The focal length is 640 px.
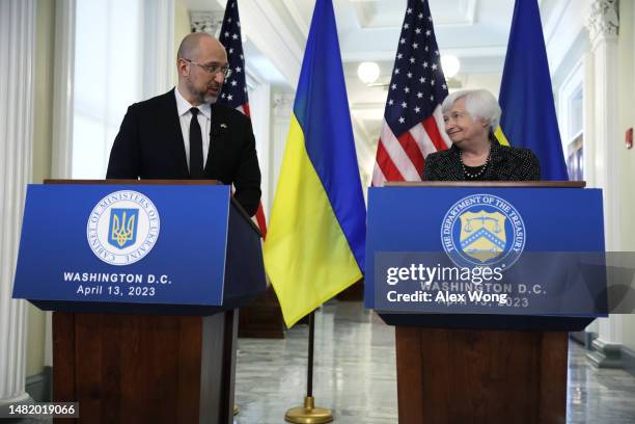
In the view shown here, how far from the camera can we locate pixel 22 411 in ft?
9.92

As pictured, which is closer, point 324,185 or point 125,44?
point 324,185

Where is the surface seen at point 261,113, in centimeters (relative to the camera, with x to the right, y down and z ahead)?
(-79, -140, 921)

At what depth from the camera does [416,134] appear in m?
3.88

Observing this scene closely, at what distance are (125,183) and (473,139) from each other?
4.45ft

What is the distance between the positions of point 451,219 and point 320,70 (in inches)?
81.6

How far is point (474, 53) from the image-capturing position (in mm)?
9312

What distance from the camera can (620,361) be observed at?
5.46 metres

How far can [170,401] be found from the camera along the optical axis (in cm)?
181

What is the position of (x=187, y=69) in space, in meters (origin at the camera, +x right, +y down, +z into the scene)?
(-0.47, -0.52, 2.34)

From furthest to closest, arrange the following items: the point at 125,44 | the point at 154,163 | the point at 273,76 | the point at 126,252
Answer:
the point at 273,76
the point at 125,44
the point at 154,163
the point at 126,252

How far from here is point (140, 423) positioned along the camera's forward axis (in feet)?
5.95

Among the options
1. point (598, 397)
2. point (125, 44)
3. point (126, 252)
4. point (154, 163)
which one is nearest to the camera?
point (126, 252)

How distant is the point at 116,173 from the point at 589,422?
2.85m

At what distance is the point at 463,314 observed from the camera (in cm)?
178

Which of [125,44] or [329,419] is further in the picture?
[125,44]

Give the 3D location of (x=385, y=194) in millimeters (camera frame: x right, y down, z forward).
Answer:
(194, -49, 1832)

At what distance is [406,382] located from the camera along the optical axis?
6.28ft

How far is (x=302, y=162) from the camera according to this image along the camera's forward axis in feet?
11.3

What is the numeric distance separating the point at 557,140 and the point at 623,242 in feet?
7.05

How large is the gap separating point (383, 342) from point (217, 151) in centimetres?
489

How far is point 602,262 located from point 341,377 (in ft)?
10.9

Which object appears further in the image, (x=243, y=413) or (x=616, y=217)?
(x=616, y=217)
